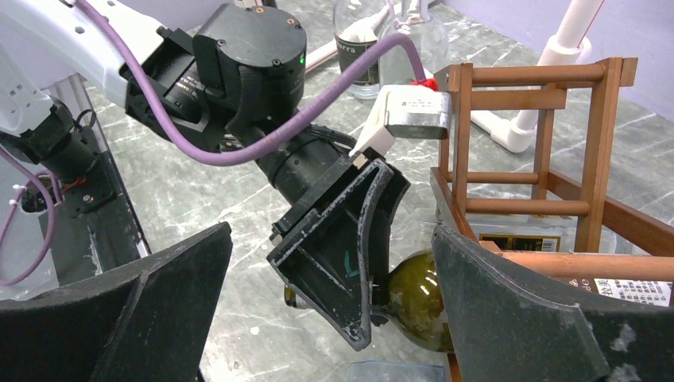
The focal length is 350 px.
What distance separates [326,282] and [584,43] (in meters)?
0.365

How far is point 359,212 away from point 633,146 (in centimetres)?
48.0

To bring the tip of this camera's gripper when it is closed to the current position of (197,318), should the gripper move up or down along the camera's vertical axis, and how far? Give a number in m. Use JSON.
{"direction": "down", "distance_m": 0.025}

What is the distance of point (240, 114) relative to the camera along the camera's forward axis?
23.4 cm

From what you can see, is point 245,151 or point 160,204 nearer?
point 245,151

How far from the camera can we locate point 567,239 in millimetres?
312

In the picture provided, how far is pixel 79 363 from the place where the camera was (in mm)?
66

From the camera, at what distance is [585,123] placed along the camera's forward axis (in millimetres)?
510

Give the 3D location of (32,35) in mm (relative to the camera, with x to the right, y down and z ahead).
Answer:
(-226, -112, 249)

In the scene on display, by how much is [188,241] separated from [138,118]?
0.697 ft

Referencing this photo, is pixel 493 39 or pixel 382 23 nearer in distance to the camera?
pixel 382 23

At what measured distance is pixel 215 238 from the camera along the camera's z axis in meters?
0.132

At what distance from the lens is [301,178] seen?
0.245m

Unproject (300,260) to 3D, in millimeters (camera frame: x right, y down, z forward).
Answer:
(-29, 47, 230)

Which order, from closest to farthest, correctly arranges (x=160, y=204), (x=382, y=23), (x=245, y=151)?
(x=245, y=151) < (x=382, y=23) < (x=160, y=204)

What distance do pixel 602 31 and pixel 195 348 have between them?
25.76 inches

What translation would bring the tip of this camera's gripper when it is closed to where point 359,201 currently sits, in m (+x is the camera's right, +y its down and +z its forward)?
(0.016, -0.011, 0.073)

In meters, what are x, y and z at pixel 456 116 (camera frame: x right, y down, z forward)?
(0.092, -0.059, 0.278)

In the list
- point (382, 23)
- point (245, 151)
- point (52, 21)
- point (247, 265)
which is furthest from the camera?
point (382, 23)

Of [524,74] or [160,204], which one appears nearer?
[524,74]

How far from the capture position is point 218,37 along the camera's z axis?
20.0 cm

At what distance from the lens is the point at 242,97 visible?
220mm

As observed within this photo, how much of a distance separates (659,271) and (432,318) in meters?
0.127

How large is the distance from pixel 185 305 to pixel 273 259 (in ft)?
0.388

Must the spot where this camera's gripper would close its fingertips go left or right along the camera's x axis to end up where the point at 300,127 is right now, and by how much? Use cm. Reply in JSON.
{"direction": "left", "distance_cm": 2.0}

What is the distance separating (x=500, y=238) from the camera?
31.9 centimetres

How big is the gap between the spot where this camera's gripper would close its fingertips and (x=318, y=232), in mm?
78
